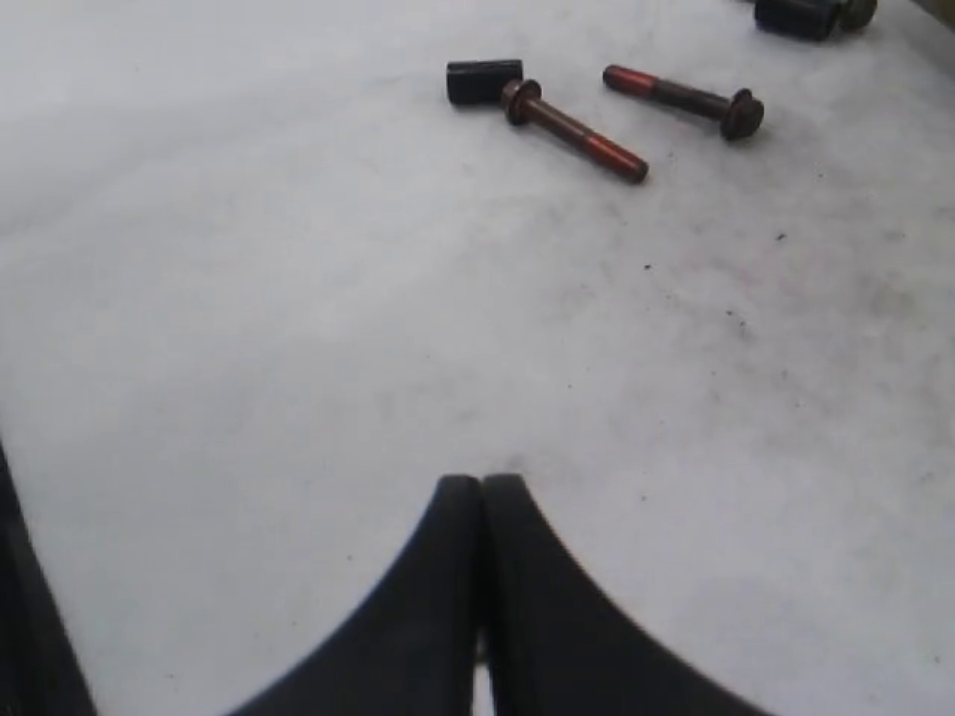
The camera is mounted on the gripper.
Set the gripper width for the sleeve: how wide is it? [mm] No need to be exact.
18

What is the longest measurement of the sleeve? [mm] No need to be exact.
28

